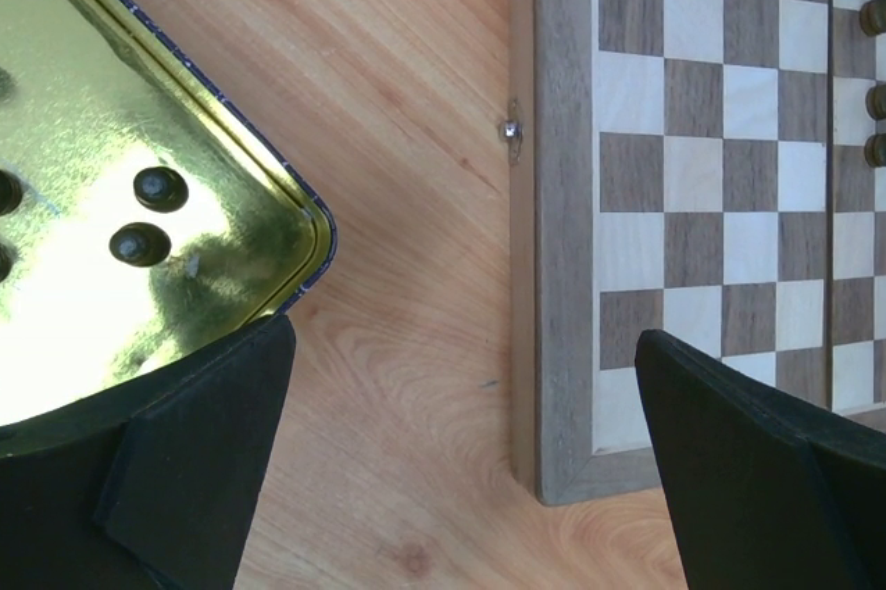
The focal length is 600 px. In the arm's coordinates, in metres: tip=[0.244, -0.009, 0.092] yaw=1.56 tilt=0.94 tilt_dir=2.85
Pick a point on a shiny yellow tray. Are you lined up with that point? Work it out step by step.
Shiny yellow tray: at (88, 104)
Going straight down, the gripper lands at: (383, 312)
Offset right in the image ≈ -0.099 m
Offset up in the image ≈ 0.067 m
Image right, in the arm's axes = (cos(yaw), sin(yaw)) = (cos(1.56), sin(1.56)) = (0.011, 1.000)
Image up, in the arm's axes = (-sin(yaw), cos(yaw)) = (-1.000, 0.011)
Move = offset right * image right + offset up * image up = -0.099 * (0.011, 1.000) + 0.067 * (-1.000, 0.011) = (-0.068, -0.098) m
New position = tip + move = (0.244, -0.009) + (-0.068, -0.098) = (0.176, -0.107) m
Length of the move = sqrt((-0.068)^2 + (-0.098)^2) = 0.119 m
Lined up (within 0.02 m)? 0.119 >= 0.02, so no
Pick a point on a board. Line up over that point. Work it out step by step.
Board: at (693, 215)
Going straight down, the gripper lands at: (383, 312)
Offset right in the image ≈ 0.122 m
Offset up in the image ≈ 0.040 m
Image right, in the arm's axes = (cos(yaw), sin(yaw)) = (cos(1.56), sin(1.56)) = (0.011, 1.000)
Image up, in the arm's axes = (-sin(yaw), cos(yaw)) = (-1.000, 0.011)
Move = offset right * image right + offset up * image up = 0.122 * (0.011, 1.000) + 0.040 * (-1.000, 0.011) = (-0.039, 0.122) m
New position = tip + move = (0.244, -0.009) + (-0.039, 0.122) = (0.205, 0.113) m
Length of the move = sqrt((-0.039)^2 + 0.122^2) = 0.128 m
Lined up before moving (within 0.02 m)? 0.128 >= 0.02, so no
